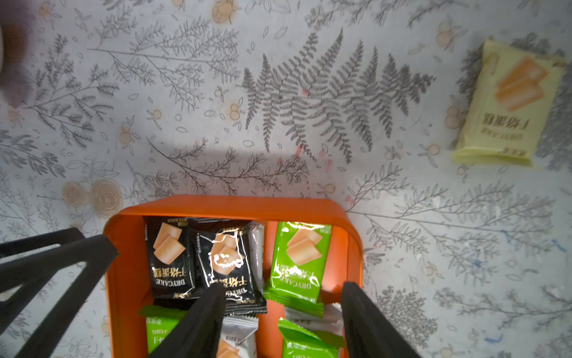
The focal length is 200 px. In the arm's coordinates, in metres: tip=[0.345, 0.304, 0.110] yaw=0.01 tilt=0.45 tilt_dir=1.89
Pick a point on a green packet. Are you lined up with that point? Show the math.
Green packet: pixel (302, 240)
Where the gripper would land: (296, 240)
Gap right in the image ≈ 0.005 m
Gap up in the image ≈ 0.001 m
Image right, in the arm's axes = (cos(yaw), sin(yaw)) = (cos(0.01), sin(0.01)) = (1.000, 0.010)
Image up, in the arm's axes = (-sin(yaw), cos(yaw)) = (-0.010, 1.000)
Move = gap right × image right + gap up × image up = 0.005 × (1.000, 0.010) + 0.001 × (-0.010, 1.000) = (0.005, 0.001) m
Goal = tip + move = (0.345, 0.304) + (0.005, 0.001) = (0.350, 0.305) m
Distance to move = √(0.005² + 0.001²) = 0.005 m
Lined up (within 0.02 m)? 0.005 < 0.02, so yes
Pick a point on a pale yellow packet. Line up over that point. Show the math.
Pale yellow packet: pixel (519, 77)
Where the gripper would land: (296, 240)
Gap right in the image ≈ 0.154 m
Gap up in the image ≈ 0.116 m
Image right, in the arm's axes = (cos(yaw), sin(yaw)) = (cos(0.01), sin(0.01)) = (1.000, 0.010)
Image up, in the arm's axes = (-sin(yaw), cos(yaw)) = (-0.010, 1.000)
Move = gap right × image right + gap up × image up = 0.154 × (1.000, 0.010) + 0.116 × (-0.010, 1.000) = (0.153, 0.118) m
Goal = tip + move = (0.345, 0.304) + (0.153, 0.118) = (0.498, 0.422) m
Distance to move = √(0.153² + 0.118²) = 0.193 m
Lined up before the move (within 0.02 m)? 0.193 ≥ 0.02, so no
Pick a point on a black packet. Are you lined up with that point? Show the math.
Black packet: pixel (173, 277)
Where the gripper would land: (296, 240)
Gap right in the image ≈ -0.102 m
Gap up in the image ≈ -0.031 m
Image right, in the arm's axes = (cos(yaw), sin(yaw)) = (cos(0.01), sin(0.01)) = (1.000, 0.010)
Image up, in the arm's axes = (-sin(yaw), cos(yaw)) = (-0.010, 1.000)
Move = gap right × image right + gap up × image up = -0.102 × (1.000, 0.010) + (-0.031) × (-0.010, 1.000) = (-0.102, -0.032) m
Goal = tip + move = (0.345, 0.304) + (-0.102, -0.032) = (0.243, 0.272) m
Distance to move = √((-0.102)² + (-0.032)²) = 0.107 m
Lined up (within 0.02 m)? 0.107 ≥ 0.02, so no
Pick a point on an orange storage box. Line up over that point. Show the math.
Orange storage box: pixel (128, 281)
Where the gripper would land: (296, 240)
Gap right in the image ≈ -0.137 m
Gap up in the image ≈ -0.032 m
Image right, in the arm's axes = (cos(yaw), sin(yaw)) = (cos(0.01), sin(0.01)) = (1.000, 0.010)
Image up, in the arm's axes = (-sin(yaw), cos(yaw)) = (-0.010, 1.000)
Move = gap right × image right + gap up × image up = -0.137 × (1.000, 0.010) + (-0.032) × (-0.010, 1.000) = (-0.137, -0.033) m
Goal = tip + move = (0.345, 0.304) + (-0.137, -0.033) = (0.208, 0.271) m
Distance to move = √((-0.137)² + (-0.033)²) = 0.141 m
Lined up before the move (within 0.02 m)? 0.141 ≥ 0.02, so no
